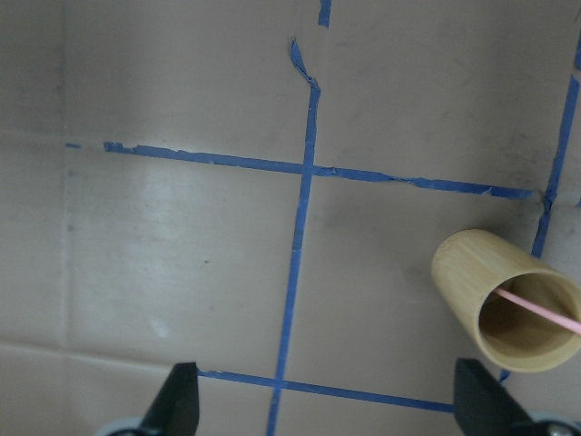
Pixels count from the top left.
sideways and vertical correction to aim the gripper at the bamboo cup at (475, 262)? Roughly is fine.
right 14 centimetres, up 0 centimetres
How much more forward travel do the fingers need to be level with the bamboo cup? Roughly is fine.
approximately 19 centimetres
